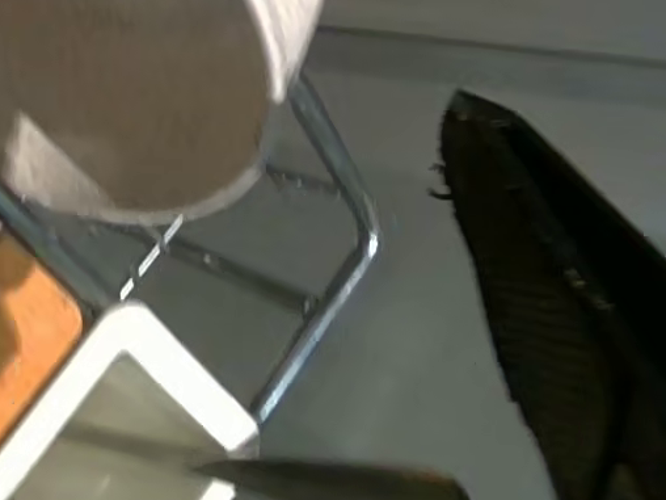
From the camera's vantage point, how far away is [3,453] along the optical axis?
164mm

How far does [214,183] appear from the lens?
154 millimetres

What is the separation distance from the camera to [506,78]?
310 millimetres

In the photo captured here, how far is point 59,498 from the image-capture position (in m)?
0.230

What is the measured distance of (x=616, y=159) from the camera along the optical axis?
0.290 m

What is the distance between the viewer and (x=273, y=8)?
12.4cm

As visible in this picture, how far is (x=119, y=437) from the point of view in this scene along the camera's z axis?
9.11 inches

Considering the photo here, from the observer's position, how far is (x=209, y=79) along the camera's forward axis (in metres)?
0.148

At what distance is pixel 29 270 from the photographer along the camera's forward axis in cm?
16.2
